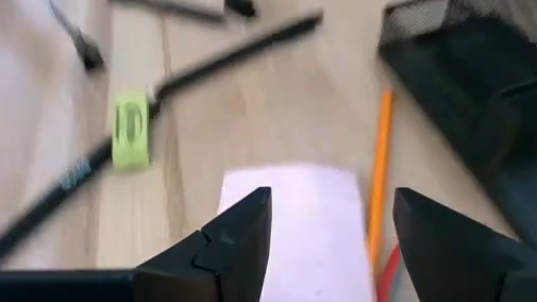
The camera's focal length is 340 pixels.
The yellow-green eraser width? Roughly is fine.
=> Maybe 2 centimeters.
Which is closest to the camera between the yellow-green eraser and the orange pencil?
=> That's the orange pencil.
Judging from the image, how far is the yellow-green eraser @ (131, 122) from the orange pencil @ (376, 207)? Roughly is fine.
=> Around 15 centimeters, point to point.
